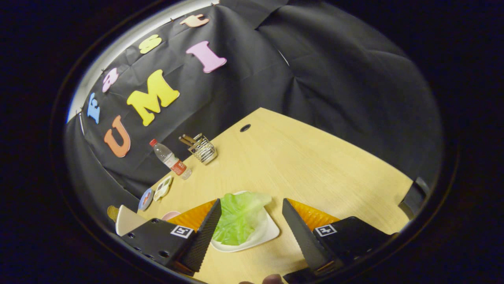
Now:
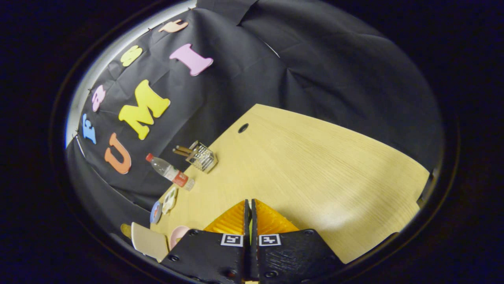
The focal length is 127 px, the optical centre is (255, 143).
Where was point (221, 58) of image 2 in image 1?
[234, 60]
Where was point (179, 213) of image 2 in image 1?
[171, 201]
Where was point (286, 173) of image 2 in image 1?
[280, 169]
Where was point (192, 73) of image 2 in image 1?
[205, 70]
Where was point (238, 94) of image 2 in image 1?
[245, 96]
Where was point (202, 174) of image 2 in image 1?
[200, 165]
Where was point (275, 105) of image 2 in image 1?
[278, 111]
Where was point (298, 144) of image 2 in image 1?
[293, 146]
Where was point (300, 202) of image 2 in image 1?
[288, 194]
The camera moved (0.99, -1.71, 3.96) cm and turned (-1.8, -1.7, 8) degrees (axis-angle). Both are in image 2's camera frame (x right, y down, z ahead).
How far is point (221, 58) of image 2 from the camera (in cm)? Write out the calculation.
Match in image 1: (234, 60)
Lens distortion: too large to triangulate
Depth by eye: about 59.0 cm
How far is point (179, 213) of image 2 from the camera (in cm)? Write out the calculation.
Match in image 1: (171, 201)
Lens distortion: too large to triangulate
Depth by eye: about 36.9 cm
